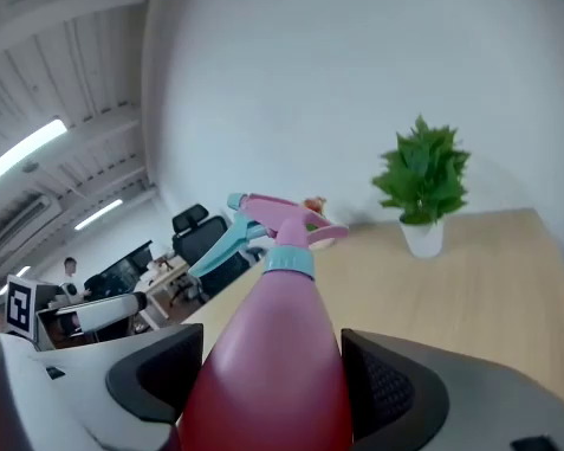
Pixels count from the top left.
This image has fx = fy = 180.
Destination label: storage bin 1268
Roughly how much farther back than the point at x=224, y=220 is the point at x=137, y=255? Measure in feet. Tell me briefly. Roughly 10.4 feet.
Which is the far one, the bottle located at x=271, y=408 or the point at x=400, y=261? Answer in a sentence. The more distant is the point at x=400, y=261.
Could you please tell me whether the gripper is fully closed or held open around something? Held open around something
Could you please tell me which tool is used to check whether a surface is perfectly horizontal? A spirit level
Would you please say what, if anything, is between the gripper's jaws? A pink spray bottle
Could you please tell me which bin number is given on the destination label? 1268
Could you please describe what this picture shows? A pink spray bottle with a light blue trigger sits between the dark-padded jaws of a gripper, with a wooden table, a green plant in a white pot, and an office area behind it.
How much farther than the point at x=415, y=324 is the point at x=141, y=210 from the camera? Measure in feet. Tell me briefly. Approximately 15.4 feet.
